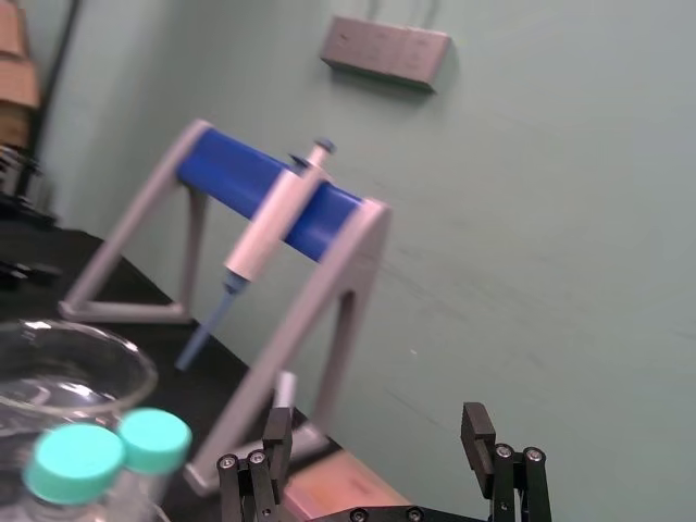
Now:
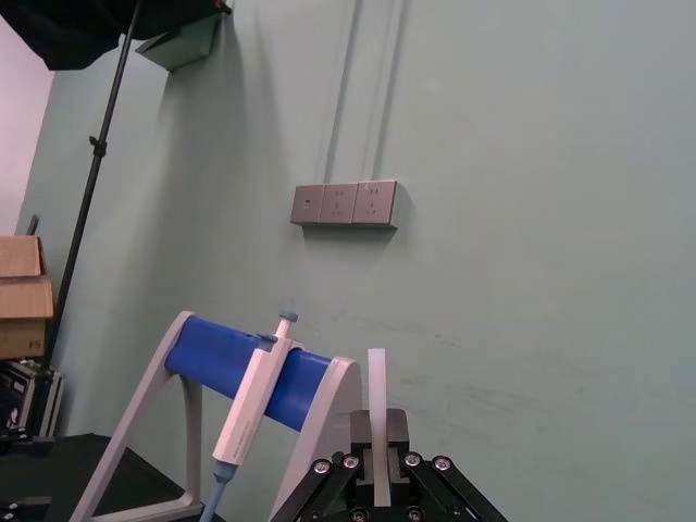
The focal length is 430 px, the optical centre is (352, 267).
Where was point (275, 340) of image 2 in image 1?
[309, 167]
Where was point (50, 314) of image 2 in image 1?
[34, 103]
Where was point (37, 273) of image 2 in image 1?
[18, 51]
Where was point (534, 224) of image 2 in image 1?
[584, 121]
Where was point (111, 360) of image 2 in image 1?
[99, 167]
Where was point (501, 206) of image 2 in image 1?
[556, 93]
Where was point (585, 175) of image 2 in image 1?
[660, 79]
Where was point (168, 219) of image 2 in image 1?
[177, 22]
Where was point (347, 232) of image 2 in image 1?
[379, 83]
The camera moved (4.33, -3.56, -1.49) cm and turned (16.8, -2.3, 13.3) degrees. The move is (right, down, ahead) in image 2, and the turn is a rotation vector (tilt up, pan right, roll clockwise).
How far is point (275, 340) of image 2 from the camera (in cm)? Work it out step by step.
In image 1: (309, 167)
Lens distortion: small
Corrected for the turn = (309, 167) rotated by (-16.8, 2.3, -13.3) degrees = (320, 304)
Disparity in x = 320 − 275 = 45 px
Pixels from centre = 320 − 352 = -32 px
Depth = (focal length × move right − pixels from centre × move ahead) ÷ disparity = (430 × 4.33 − (-32) × (-1.49)) ÷ 45 = (1861.9 − 47.68) ÷ 45 = 1814.22 ÷ 45 = 40.3 cm
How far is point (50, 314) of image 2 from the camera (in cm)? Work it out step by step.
In image 1: (34, 103)
Lens distortion: small
Corrected for the turn = (34, 103) rotated by (-16.8, 2.3, -13.3) degrees = (59, 307)
Disparity in x = 59 − 50 = 9 px, too small to triangulate
Depth ≈ 162.4 cm
